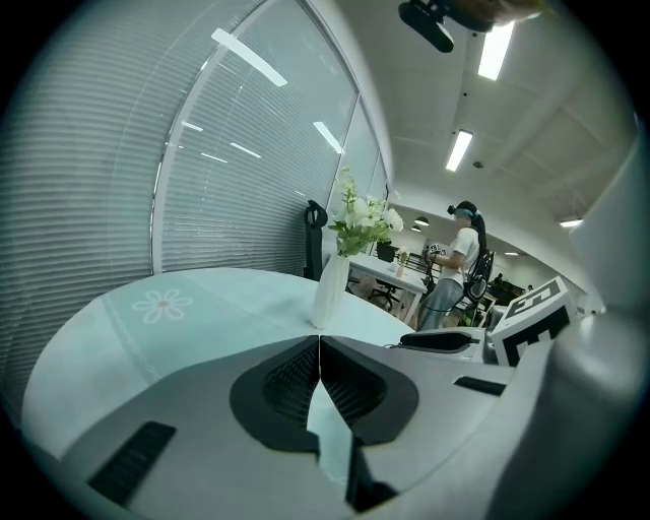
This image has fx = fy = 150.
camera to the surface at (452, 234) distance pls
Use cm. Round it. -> Somewhere near 356 cm.
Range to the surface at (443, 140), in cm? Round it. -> 221 cm from the camera.
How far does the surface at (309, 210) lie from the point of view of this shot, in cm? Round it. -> 101 cm.
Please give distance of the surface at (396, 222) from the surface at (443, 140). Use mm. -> Close to 3851 mm.
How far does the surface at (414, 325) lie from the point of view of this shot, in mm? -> About 2095 mm.
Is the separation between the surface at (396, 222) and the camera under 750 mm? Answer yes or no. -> Yes.
